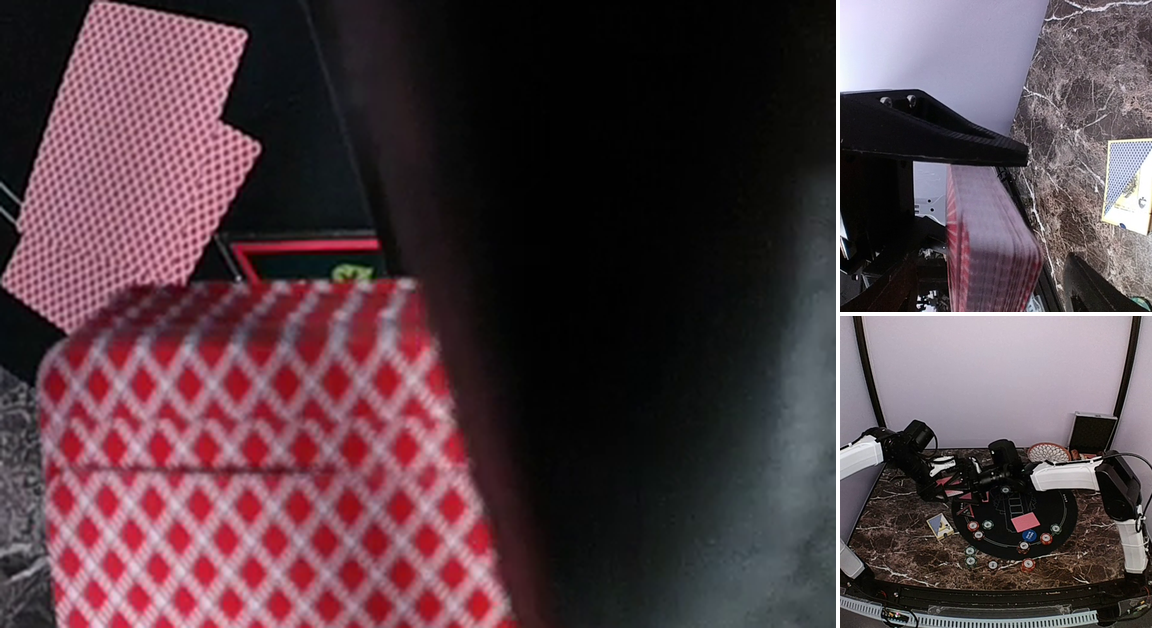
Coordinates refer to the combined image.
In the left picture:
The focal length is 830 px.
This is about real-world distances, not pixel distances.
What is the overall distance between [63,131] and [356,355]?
246mm

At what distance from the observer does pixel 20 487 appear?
10.53 inches

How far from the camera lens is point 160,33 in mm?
265

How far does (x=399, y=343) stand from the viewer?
0.200ft

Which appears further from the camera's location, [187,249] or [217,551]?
[187,249]

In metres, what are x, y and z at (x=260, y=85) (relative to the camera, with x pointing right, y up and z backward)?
(-0.052, 0.075, -0.262)

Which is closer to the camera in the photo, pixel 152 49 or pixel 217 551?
pixel 217 551

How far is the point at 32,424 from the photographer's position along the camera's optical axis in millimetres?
267

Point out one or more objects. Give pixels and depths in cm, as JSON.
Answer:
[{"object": "deck", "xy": [292, 588], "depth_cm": 6.1}]

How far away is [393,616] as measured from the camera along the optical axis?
2.42 inches

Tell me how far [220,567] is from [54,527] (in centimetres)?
1.4

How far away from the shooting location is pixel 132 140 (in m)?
0.264

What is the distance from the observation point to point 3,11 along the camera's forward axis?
0.269m

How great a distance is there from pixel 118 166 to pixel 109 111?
20 millimetres

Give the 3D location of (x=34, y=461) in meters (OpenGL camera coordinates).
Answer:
(-0.135, -0.053, -0.267)

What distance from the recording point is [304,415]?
61 mm

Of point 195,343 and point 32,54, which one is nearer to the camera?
point 195,343
